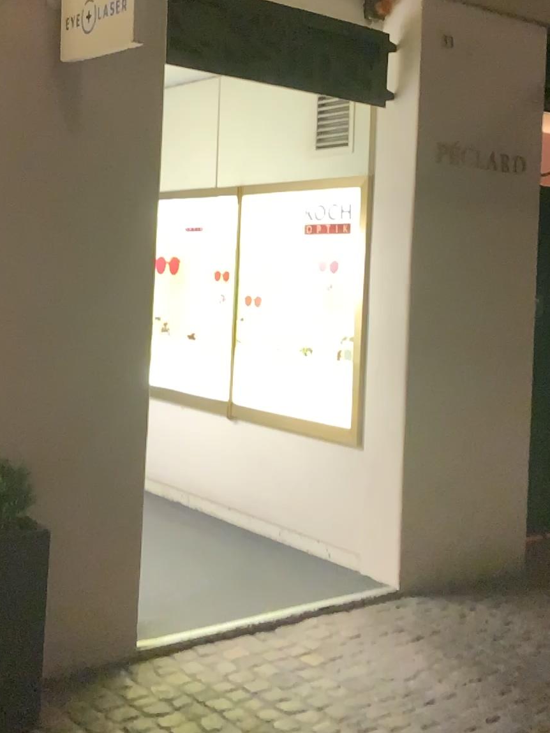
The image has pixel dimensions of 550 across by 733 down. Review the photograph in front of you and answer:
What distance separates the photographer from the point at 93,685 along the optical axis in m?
4.12

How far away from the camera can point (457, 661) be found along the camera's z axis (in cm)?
443

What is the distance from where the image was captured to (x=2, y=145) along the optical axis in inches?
150

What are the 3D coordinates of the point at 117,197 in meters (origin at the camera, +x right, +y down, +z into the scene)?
(-0.64, -0.68, 4.12)

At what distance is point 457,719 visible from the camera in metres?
3.93

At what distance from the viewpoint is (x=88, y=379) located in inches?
164

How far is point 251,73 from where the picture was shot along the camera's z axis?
15.4 ft

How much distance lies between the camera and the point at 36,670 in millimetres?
3766

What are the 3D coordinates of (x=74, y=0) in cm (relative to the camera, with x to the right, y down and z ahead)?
(-71, -128, 352)

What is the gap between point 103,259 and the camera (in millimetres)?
4126

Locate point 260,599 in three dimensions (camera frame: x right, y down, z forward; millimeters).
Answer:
(-62, 1083, 4940)

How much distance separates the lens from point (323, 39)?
4.81 meters
